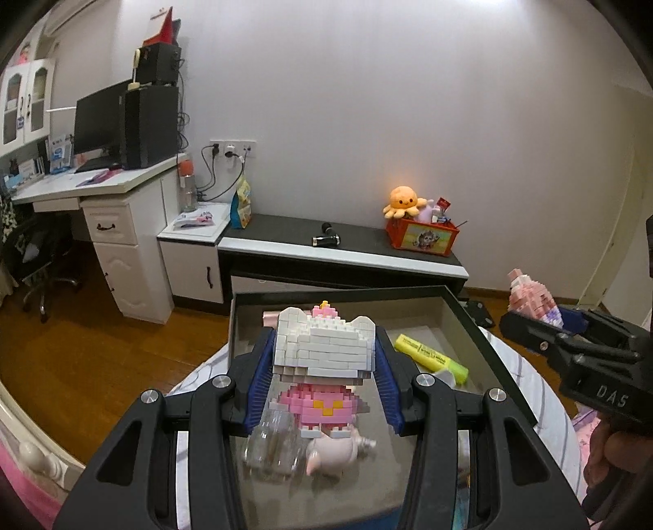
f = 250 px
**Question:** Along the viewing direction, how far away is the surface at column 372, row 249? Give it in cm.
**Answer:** The surface at column 372, row 249 sits about 111.7 cm away.

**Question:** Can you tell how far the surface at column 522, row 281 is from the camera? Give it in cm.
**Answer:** 13.0 cm or so.

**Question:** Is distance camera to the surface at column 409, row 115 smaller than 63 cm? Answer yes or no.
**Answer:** no

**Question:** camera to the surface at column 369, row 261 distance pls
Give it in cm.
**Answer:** It's 103.3 cm away.

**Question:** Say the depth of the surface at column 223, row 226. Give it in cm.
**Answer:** Maybe 104.6 cm.

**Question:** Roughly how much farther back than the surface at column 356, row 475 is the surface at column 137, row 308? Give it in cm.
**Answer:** The surface at column 137, row 308 sits 82.8 cm further back.

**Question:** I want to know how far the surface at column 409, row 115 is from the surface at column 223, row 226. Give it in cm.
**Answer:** Around 102.3 cm, point to point.

